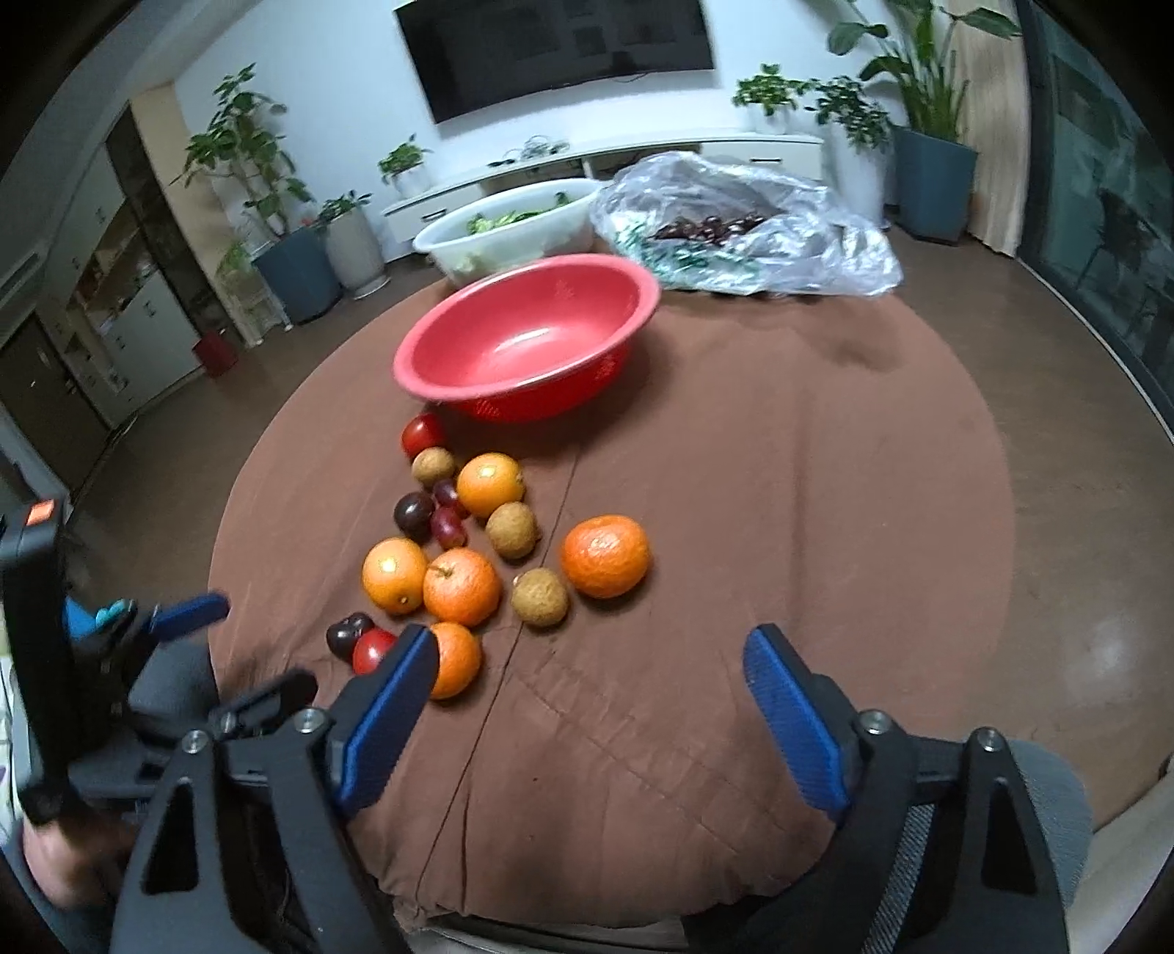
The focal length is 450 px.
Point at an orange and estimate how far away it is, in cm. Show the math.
Location: (605, 555)
Edge pixels: (562, 569), (648, 544)
Span in the image = sqrt((648 - 562)^2 + (569 - 544)^2) = 90 px
Real span ≈ 3.8 cm
Distance = focal length * real span / span in the image = 450 * 3.8 / 90 = 19.0 cm
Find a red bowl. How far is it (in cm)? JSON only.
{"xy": [527, 343], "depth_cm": 35.9}
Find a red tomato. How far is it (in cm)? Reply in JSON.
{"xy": [425, 432], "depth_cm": 28.1}
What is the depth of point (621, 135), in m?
1.56
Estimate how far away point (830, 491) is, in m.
0.21
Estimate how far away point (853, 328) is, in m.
0.30
